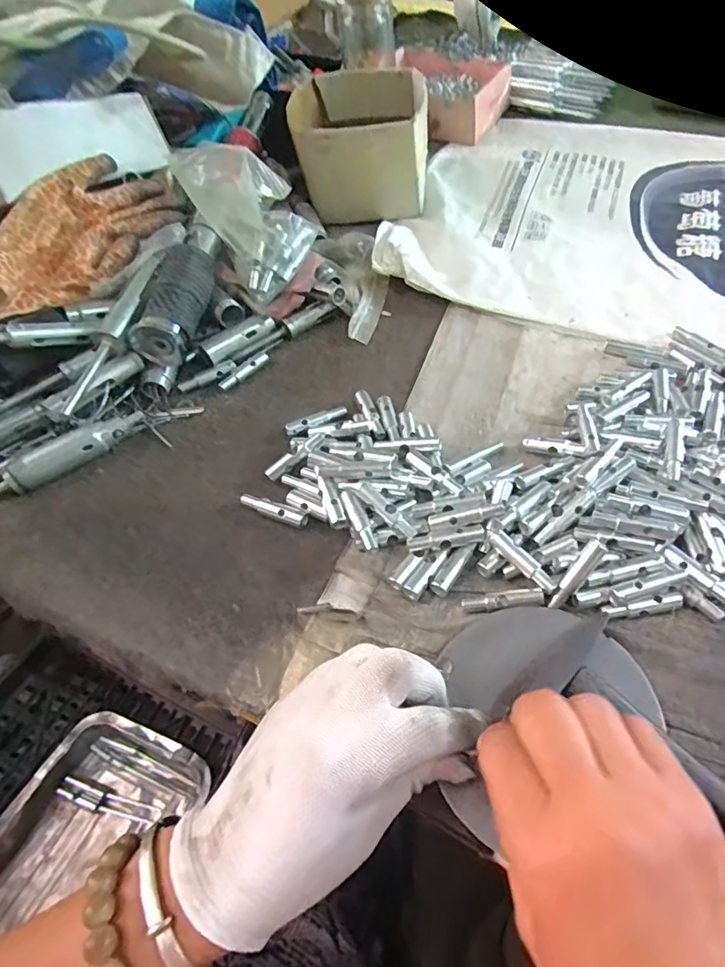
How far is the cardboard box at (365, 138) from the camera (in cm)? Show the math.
Endpoints: (354, 70), (354, 224)
True size ~ 17.7 cm
Size in pixels = 224 - 70 = 154 px
Focal length ~ 520 px
Depth = focal length * true size / size in pixels = 520 * 17.7 / 154 = 59.8 cm
